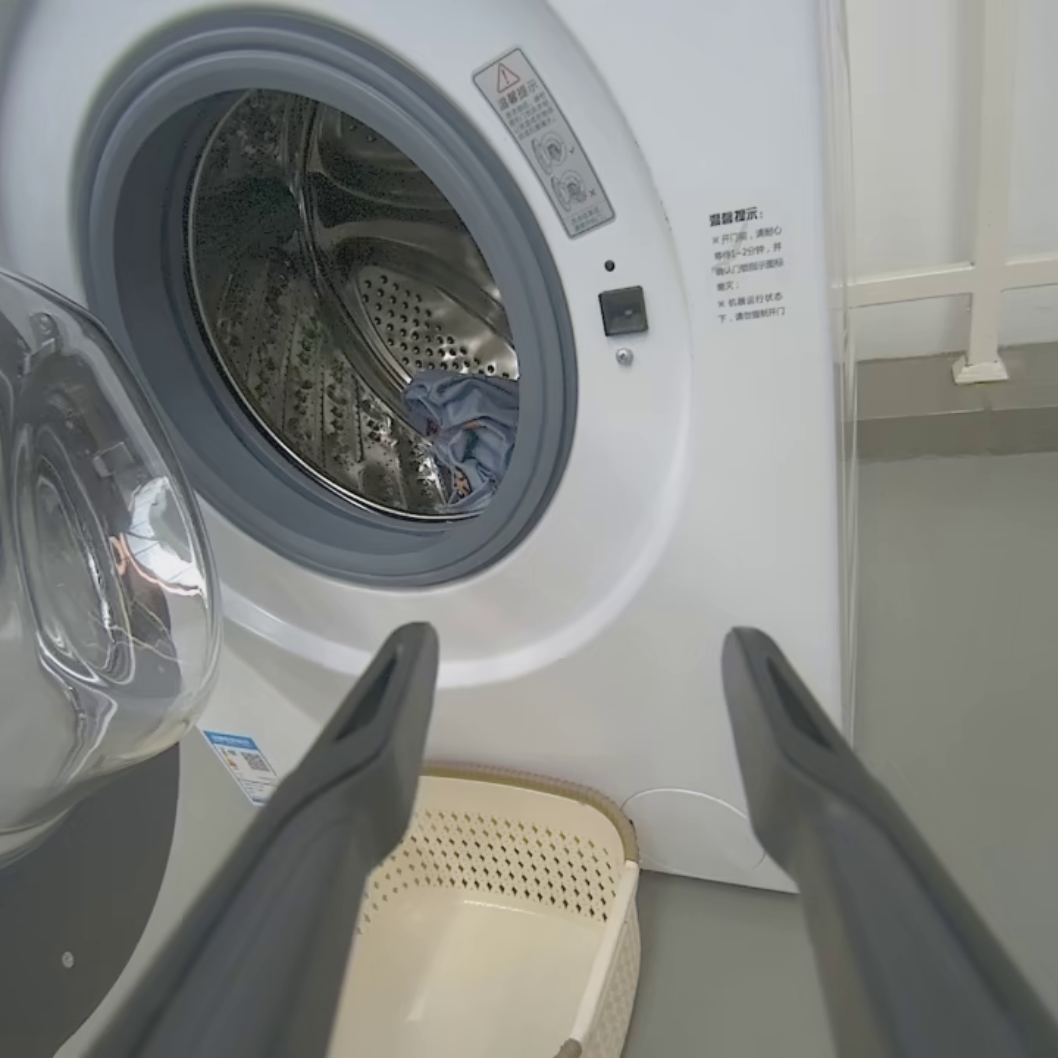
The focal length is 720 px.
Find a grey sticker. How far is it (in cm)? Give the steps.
Pixel: (545, 143)
Edges: (495, 59), (598, 227)
Size in the image = √((598 − 495)² + (227 − 59)²) = 197 px
Actual size ≈ 8.1 cm
Distance = focal length × actual size / size in the image = 720 × 8.1 / 197 = 29.6 cm
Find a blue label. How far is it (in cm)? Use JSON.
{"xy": [243, 763], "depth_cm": 66.2}
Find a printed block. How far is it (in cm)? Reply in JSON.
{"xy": [747, 266], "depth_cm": 29.6}
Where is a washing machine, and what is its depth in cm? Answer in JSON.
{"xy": [735, 487], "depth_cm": 35.0}
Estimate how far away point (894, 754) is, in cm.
60.7
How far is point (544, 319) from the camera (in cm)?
35.2
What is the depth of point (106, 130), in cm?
37.3
